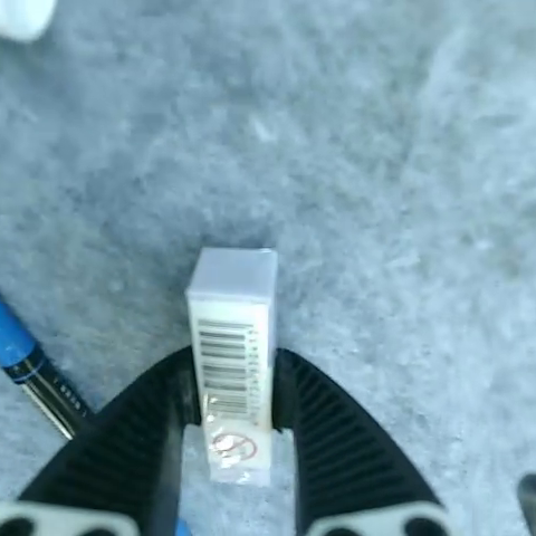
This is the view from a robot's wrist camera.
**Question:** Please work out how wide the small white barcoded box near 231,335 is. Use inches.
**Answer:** ~0.7 in.

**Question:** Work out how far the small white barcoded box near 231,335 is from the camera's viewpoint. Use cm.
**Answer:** ~9.9 cm.

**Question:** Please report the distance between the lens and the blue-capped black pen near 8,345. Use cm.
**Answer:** ~12.2 cm.

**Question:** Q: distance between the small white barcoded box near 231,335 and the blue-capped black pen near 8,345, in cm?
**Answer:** ~6.0 cm.

